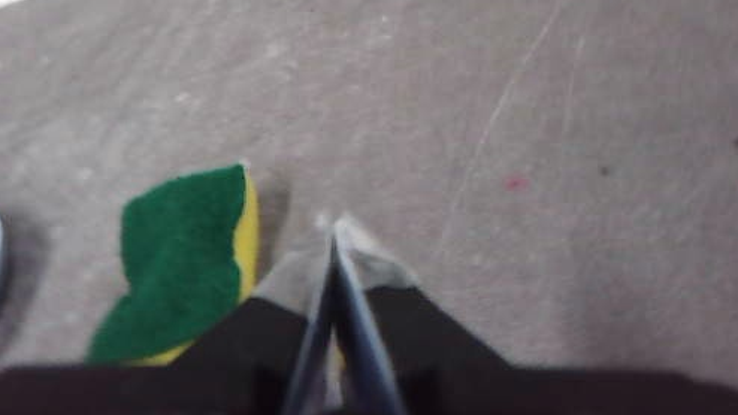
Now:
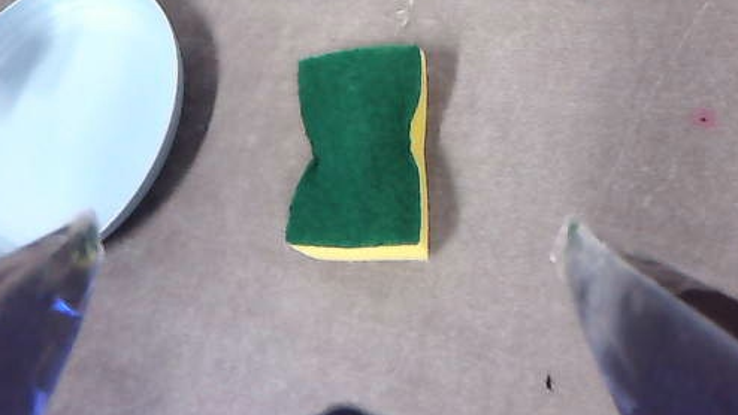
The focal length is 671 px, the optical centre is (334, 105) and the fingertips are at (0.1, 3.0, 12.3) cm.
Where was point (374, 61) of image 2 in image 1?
[196, 183]
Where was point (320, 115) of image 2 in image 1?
[138, 240]
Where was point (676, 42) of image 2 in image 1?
[479, 138]
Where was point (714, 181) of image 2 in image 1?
[535, 228]
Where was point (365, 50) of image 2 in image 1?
[188, 176]
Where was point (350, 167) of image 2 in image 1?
[164, 274]
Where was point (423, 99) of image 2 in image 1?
[250, 215]
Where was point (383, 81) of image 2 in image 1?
[205, 197]
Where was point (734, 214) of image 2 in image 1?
[561, 247]
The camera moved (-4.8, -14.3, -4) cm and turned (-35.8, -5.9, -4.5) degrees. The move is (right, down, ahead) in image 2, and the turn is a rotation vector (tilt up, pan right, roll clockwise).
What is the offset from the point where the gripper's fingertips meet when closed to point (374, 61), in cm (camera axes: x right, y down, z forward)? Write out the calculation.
In image 1: (196, 183)
Lens distortion: small
With the camera's turn undone = (196, 183) rotated by (35.8, 5.9, 4.5) degrees = (267, -277)
Shift in y = -277 - 61 = -338 px
Pixels from centre = -277 - 105 = -382 px
Depth = (focal length · move down - pixels from centre · move ahead) / shift = (671 · (-14.3) - (-382) · (-4)) / (-338) = (-9595.3 - 1528) / (-338) = -11123.3 / (-338) = 32.9 cm
Right of the camera = (x - centre x) · depth / focal length = (374 - 334) · 32.9 / 671 = 2.0 cm
Down from the camera = (y - centre y) · depth / focal length = (61 - 105) · 32.9 / 671 = -2.2 cm
From the fingertips = (right, down, depth) - fingertips = (2.0, -2.2, 32.9) - (0.1, 3.0, 12.3) = (1.9, -5.2, 20.6) cm
If I closed now, would that point be between the fingertips? no
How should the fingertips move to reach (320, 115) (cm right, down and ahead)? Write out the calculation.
In image 1: (138, 240)
Lens distortion: small
With the camera's turn undone = (138, 240) rotated by (35.8, 5.9, 4.5) degrees = (207, -212)
Shift in y = -212 - 115 = -327 px
Pixels from centre = -212 - 105 = -317 px
Depth = (focal length · move down - pixels from centre · move ahead) / shift = (671 · (-14.3) - (-317) · (-4)) / (-327) = (-9595.3 - 1268) / (-327) = -10863.3 / (-327) = 33.2 cm
Right of the camera = (x - centre x) · depth / focal length = (320 - 334) · 33.2 / 671 = -0.7 cm
Down from the camera = (y - centre y) · depth / focal length = (115 - 105) · 33.2 / 671 = 0.5 cm
From the fingertips = (right, down, depth) - fingertips = (-0.7, 0.5, 33.2) - (0.1, 3.0, 12.3) = (-0.8, -2.5, 20.9) cm
If I closed now, would that point be between the fingertips? no
